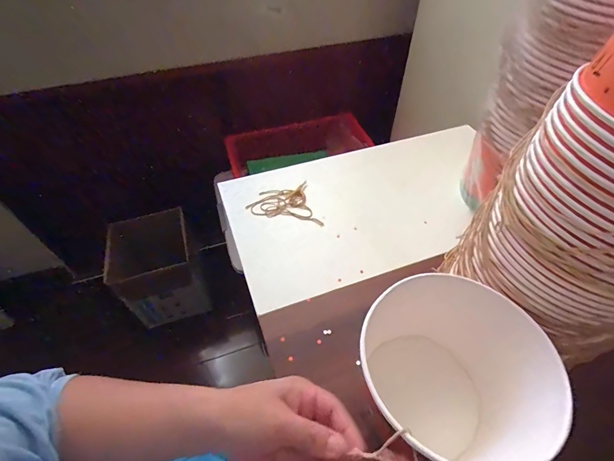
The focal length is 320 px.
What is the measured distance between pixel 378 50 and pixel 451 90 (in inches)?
10.92

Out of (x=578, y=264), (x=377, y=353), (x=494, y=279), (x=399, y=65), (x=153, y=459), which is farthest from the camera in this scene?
(x=399, y=65)

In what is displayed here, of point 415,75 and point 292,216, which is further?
point 415,75

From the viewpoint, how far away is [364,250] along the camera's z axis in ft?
1.683

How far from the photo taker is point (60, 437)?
10.89 inches

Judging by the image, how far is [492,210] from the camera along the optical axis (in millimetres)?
331

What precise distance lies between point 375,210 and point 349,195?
5.6 cm

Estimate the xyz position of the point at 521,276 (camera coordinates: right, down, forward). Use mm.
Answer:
(200, 43, 303)

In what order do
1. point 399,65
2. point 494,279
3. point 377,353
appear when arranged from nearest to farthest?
point 494,279 < point 377,353 < point 399,65

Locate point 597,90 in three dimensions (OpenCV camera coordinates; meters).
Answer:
(0.195, -0.094, 0.218)

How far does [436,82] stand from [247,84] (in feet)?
2.041

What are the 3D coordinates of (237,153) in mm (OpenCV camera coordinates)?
(-233, -257, 1088)

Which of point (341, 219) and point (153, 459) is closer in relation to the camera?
point (153, 459)

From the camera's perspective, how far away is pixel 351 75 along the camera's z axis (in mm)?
1111

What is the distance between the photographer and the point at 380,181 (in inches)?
24.42

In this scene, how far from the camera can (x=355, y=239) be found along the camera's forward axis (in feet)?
1.735

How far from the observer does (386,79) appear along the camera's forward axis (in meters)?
1.182

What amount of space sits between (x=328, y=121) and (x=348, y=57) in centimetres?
20.9

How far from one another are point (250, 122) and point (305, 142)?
9.01 inches

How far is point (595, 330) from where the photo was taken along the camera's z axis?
28.8 centimetres

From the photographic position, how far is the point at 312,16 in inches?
41.13

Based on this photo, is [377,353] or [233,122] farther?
[233,122]

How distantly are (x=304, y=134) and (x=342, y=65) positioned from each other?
254mm
